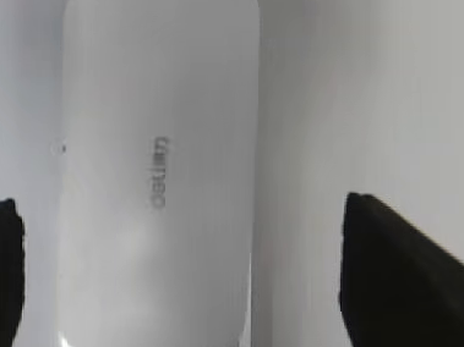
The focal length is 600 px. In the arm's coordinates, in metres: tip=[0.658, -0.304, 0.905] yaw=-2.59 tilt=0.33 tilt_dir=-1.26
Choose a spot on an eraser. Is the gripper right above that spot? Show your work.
Eraser: at (158, 177)
Where the gripper would land: (159, 166)
Gap right in the picture ~ -0.001 m
Gap up in the picture ~ -0.004 m
Picture right, in the arm's axes = (cos(yaw), sin(yaw)) = (cos(-2.59), sin(-2.59)) = (-0.852, -0.524)
Picture up, in the arm's axes = (-sin(yaw), cos(yaw)) = (0.524, -0.852)
Move = gap right * picture right + gap up * picture up = -0.001 * (-0.852, -0.524) + (-0.004) * (0.524, -0.852) = (-0.001, 0.004) m
Goal = tip + move = (0.658, -0.304) + (-0.001, 0.004) = (0.657, -0.300) m
Length of the move = sqrt((-0.001)**2 + 0.004**2) = 0.004 m
Lined up (within 0.02 m)? 0.004 < 0.02, so yes
